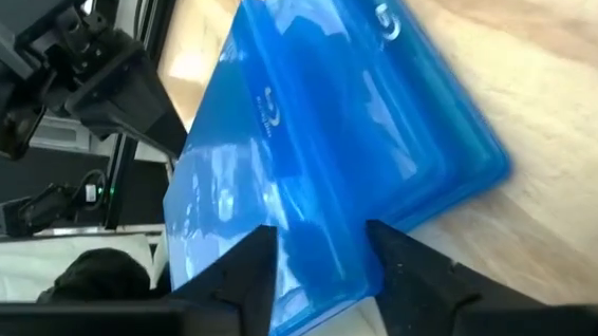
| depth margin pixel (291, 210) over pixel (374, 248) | 2.3 cm |
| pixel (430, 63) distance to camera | 11.5 cm |
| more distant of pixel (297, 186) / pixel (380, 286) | Pixel (297, 186) |
